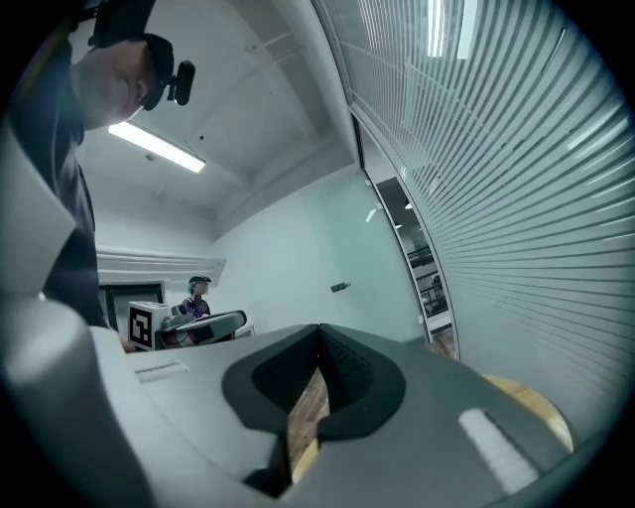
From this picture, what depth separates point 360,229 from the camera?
5.821ft

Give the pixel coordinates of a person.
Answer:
[197,293]

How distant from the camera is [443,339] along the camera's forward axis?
4.308 feet

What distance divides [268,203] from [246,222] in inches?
21.34

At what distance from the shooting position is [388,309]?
1559 mm

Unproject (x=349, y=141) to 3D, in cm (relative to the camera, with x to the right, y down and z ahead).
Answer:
(40.3, -140.7, 166.6)

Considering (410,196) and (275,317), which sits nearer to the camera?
(410,196)

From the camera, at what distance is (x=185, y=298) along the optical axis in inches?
82.76

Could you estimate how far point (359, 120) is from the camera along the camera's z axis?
37.19 inches

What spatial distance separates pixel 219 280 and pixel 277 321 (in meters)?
1.588

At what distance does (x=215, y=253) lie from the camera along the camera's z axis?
2815 mm

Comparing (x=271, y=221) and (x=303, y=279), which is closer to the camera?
(x=303, y=279)

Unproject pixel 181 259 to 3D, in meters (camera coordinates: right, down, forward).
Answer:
(-2.235, 0.150, 1.932)

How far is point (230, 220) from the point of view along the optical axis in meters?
2.765

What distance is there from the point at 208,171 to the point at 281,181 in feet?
4.486

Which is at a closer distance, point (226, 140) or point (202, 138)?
point (202, 138)

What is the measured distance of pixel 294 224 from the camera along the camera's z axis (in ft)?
7.000

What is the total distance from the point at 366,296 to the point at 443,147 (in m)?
1.569
